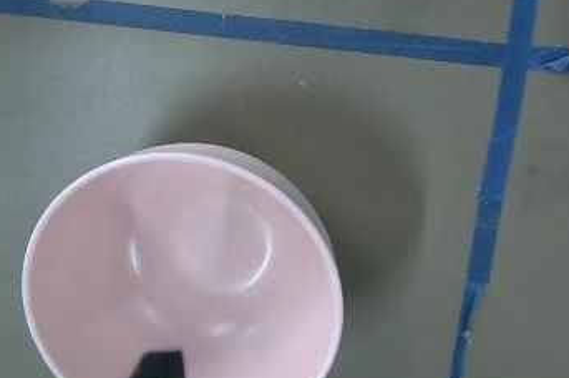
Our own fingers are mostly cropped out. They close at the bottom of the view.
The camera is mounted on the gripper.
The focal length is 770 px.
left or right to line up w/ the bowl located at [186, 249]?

left

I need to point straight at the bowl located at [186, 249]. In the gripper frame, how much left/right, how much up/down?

left: 8.7 cm, down: 3.0 cm

